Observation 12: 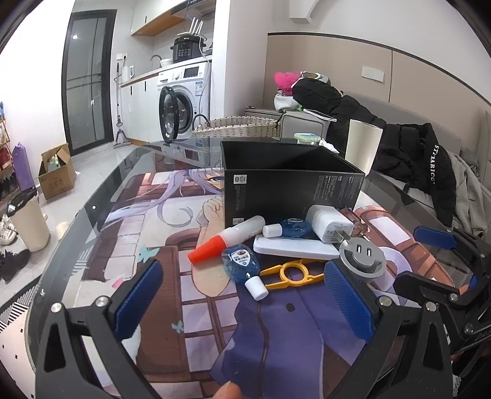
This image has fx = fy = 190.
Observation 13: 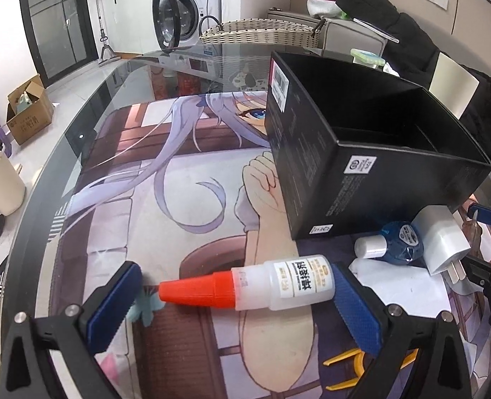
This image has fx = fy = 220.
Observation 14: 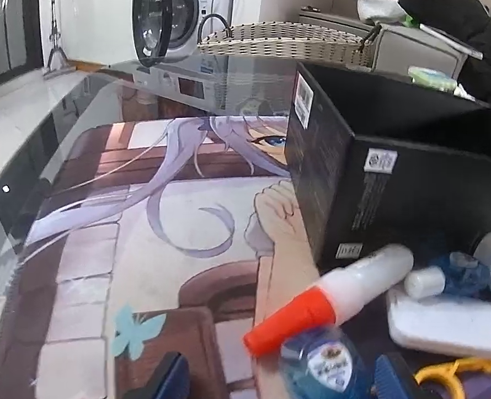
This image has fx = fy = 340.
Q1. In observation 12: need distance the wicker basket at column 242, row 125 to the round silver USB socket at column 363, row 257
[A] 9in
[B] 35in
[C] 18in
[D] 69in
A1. B

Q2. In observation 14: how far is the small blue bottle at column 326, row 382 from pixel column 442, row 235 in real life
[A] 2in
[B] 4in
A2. B

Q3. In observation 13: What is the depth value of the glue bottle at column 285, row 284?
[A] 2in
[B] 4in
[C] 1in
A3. B

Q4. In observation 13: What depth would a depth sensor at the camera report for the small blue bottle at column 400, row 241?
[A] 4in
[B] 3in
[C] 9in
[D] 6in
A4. A

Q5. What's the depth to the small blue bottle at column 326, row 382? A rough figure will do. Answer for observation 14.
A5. 4in

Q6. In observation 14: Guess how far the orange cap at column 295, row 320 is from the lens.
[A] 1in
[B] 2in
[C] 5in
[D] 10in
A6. C

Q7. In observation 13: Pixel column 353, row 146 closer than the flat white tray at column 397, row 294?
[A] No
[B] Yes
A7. B

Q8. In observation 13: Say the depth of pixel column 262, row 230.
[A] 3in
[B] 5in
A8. B

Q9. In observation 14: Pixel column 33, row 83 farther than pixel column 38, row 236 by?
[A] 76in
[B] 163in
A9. A

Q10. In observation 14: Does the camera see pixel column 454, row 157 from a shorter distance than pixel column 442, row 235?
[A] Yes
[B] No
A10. A

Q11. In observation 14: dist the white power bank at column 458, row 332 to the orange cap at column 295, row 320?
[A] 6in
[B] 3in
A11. B

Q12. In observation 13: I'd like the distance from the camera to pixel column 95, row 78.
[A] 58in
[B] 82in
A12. A

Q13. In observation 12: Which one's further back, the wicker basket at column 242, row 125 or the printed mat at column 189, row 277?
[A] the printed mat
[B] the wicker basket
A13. B

